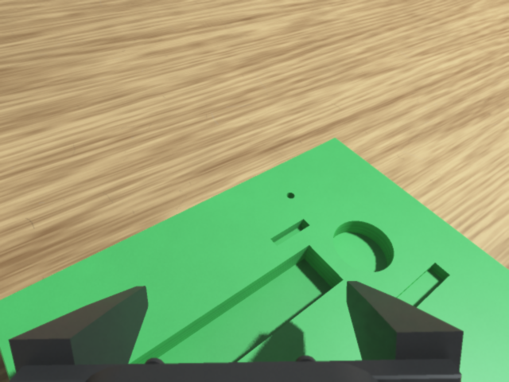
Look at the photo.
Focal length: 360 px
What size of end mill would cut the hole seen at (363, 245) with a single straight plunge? 1.3in
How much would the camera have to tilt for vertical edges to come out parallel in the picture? 47 degrees
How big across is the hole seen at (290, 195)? 0.2in
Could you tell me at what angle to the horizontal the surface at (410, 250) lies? 0 degrees
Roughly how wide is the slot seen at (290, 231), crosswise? 0.2in
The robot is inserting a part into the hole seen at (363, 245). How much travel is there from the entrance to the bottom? 0.4in
